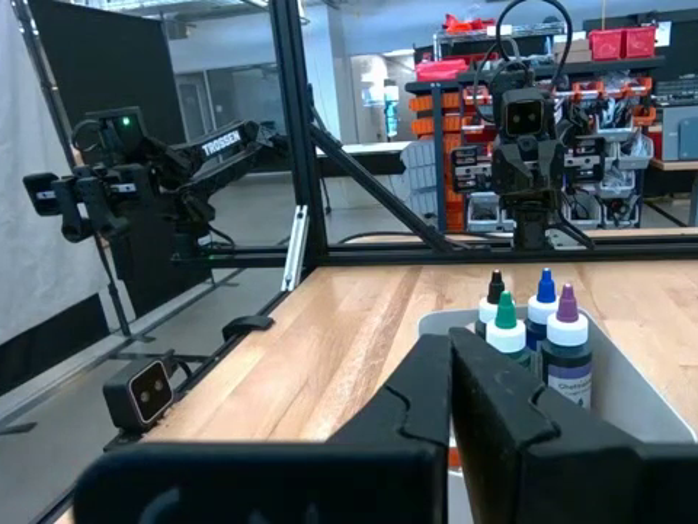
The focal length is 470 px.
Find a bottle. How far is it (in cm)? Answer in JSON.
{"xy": [566, 354], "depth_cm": 32.5}
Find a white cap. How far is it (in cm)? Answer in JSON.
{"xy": [511, 339], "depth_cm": 32.2}
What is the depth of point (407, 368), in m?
0.081
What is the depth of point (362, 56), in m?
4.459
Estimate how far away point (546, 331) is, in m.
0.342
